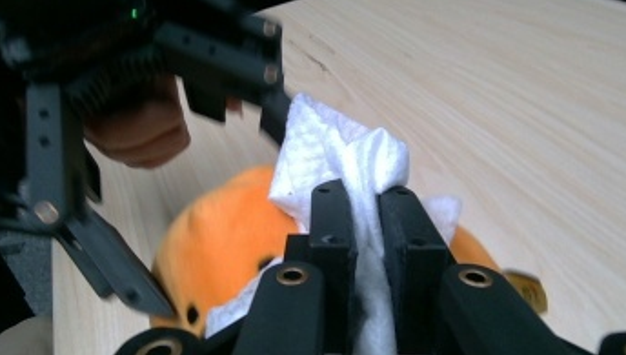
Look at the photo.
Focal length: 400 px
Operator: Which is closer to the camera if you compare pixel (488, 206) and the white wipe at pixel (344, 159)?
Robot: white wipe at pixel (344, 159)
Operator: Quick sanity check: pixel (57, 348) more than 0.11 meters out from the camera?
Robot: Yes.
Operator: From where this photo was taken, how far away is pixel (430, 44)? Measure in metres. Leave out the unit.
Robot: 0.412
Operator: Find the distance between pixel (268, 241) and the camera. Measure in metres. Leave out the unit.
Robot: 0.106
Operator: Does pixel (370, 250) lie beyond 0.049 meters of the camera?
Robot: Yes.
